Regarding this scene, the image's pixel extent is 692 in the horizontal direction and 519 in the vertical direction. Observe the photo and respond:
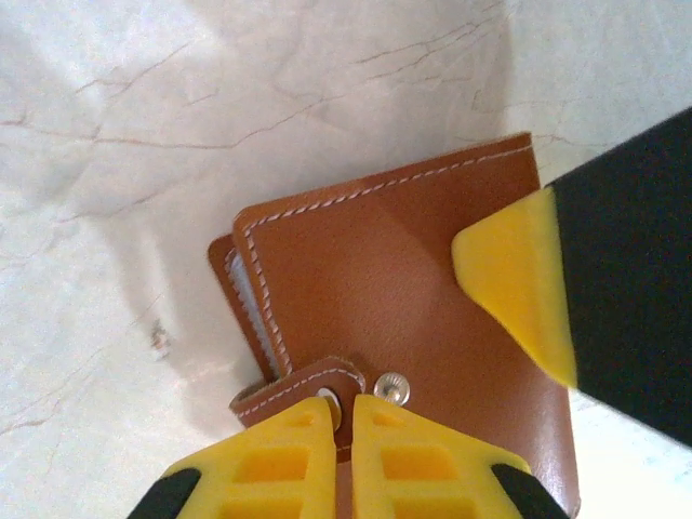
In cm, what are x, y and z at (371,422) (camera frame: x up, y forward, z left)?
(-3.0, 7.8, -0.6)

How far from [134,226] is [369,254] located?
5.7cm

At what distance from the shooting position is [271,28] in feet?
0.314

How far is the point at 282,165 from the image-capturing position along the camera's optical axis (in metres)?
0.104

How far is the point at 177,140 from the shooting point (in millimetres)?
99

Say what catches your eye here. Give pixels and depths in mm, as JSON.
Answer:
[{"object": "metal stud", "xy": [390, 384], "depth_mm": 102}]

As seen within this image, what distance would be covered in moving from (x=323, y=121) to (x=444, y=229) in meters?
0.039

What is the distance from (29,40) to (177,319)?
6.9 centimetres

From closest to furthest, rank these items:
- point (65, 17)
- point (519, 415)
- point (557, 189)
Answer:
point (557, 189) < point (65, 17) < point (519, 415)

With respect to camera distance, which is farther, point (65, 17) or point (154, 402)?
point (154, 402)

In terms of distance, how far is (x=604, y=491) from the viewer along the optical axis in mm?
155

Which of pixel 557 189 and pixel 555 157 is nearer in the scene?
pixel 557 189

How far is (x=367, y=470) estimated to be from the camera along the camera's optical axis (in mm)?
62

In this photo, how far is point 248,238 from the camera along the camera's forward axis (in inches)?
3.66

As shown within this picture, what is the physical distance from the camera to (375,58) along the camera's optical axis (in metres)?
0.101

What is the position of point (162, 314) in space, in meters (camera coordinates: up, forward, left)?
(-0.014, 0.109, 0.046)

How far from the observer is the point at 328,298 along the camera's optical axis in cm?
9.8
